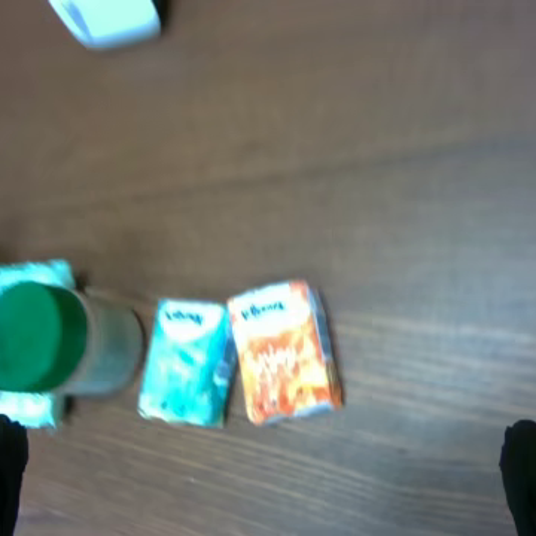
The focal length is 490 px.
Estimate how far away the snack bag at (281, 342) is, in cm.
28.0
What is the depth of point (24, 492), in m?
0.351
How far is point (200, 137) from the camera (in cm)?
37.5
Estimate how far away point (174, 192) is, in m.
0.370
